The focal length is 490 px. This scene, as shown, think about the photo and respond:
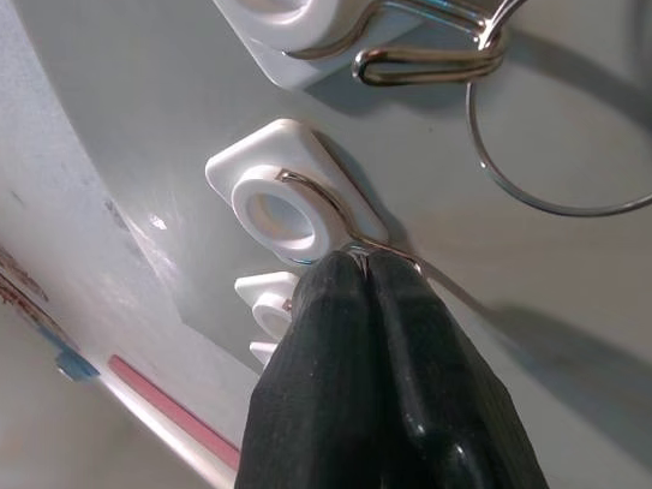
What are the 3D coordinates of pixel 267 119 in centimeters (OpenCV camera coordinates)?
(-1.4, -2.9, 11.3)

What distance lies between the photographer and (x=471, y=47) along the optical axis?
0.070 metres

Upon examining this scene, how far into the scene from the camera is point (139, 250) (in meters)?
0.262

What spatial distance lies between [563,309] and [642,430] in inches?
1.66

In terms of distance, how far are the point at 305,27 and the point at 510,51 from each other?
0.031 metres

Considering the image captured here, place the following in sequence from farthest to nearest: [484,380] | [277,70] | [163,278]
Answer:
[163,278], [277,70], [484,380]

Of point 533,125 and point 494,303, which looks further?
point 494,303

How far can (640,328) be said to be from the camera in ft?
0.300

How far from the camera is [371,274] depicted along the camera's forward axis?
0.093m

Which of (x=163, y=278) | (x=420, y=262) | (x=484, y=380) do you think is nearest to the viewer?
(x=484, y=380)

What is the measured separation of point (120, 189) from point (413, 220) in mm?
156

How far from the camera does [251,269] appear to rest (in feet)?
0.600

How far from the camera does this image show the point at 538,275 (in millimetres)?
97

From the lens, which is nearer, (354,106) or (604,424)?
(354,106)

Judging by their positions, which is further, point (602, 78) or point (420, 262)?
point (420, 262)

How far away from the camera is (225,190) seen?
5.38 inches

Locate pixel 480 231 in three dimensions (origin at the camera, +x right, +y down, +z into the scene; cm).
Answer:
(3.1, -0.3, 9.7)

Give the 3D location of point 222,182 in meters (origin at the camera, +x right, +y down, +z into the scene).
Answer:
(-0.028, -0.017, 0.134)

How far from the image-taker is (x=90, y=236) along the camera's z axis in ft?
1.015

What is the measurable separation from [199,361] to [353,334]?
321mm

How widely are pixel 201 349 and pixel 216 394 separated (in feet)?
0.361

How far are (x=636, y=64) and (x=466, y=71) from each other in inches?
0.89

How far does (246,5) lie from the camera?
0.080 metres
